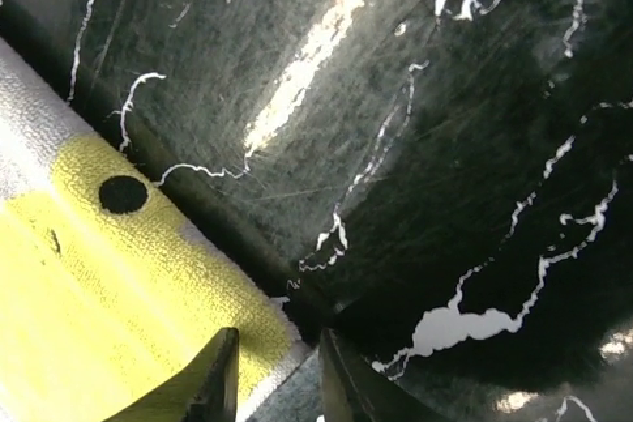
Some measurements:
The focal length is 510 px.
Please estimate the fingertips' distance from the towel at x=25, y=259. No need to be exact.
13 cm

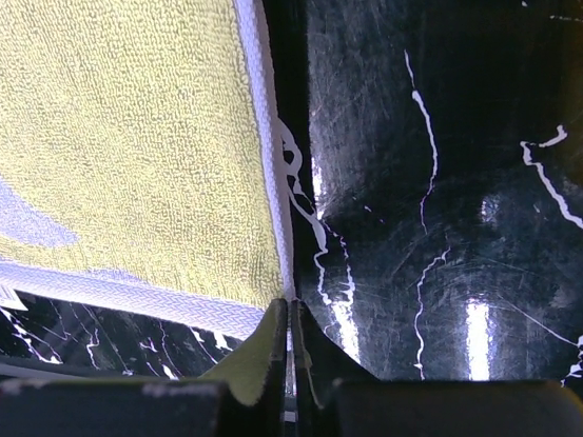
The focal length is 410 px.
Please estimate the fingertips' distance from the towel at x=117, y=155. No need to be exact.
8 cm

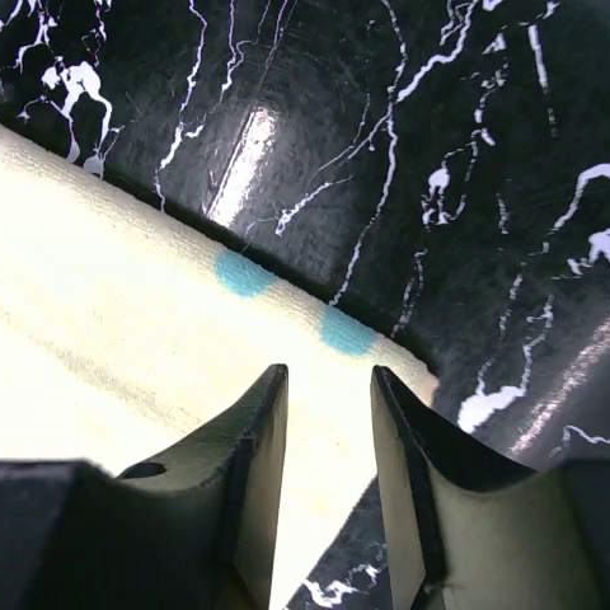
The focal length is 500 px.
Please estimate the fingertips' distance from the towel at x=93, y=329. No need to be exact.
12 cm

